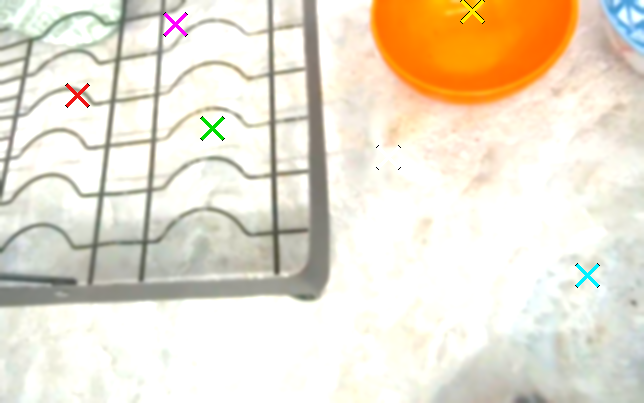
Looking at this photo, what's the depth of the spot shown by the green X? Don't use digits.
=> three hundred sixty-nine millimetres
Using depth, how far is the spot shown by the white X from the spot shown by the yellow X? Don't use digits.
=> one hundred three millimetres
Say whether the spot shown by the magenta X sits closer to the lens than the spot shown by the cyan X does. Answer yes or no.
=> no
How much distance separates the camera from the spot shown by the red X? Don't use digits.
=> four hundred one millimetres
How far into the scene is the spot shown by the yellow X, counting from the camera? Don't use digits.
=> three hundred forty-two millimetres
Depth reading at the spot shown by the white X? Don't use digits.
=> three hundred fifty-nine millimetres
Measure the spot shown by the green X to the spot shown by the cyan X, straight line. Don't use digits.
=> two hundred forty-three millimetres
